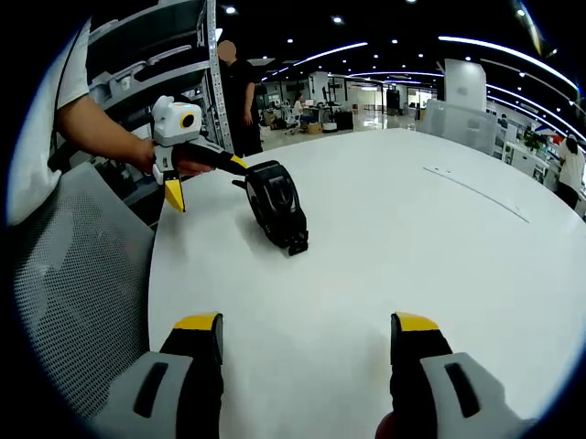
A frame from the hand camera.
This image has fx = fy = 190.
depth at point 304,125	172.7 inches.
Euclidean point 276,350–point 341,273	3.8 inches.
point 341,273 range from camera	7.2 inches.
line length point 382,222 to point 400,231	1.1 inches.
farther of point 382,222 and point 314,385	Point 382,222.
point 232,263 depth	8.2 inches.
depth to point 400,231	8.7 inches.
